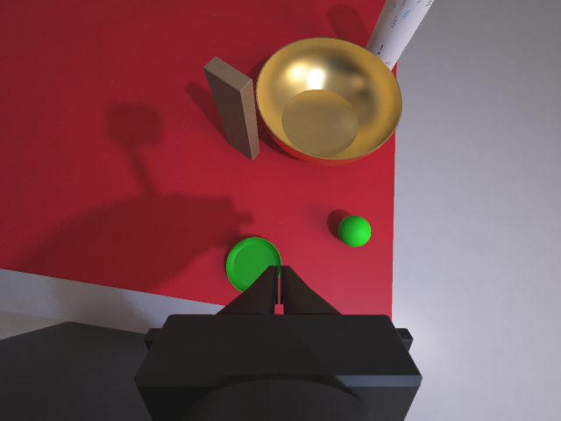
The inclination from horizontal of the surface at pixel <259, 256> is 0°.
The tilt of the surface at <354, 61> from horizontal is 70°.
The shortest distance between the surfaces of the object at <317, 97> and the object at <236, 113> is 11 mm.
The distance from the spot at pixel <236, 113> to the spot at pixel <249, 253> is 166 mm.
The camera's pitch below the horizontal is 75°.
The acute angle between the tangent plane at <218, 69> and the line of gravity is 89°.
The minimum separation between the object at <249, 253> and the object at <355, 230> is 79 mm.
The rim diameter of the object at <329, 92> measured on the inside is 188 mm.
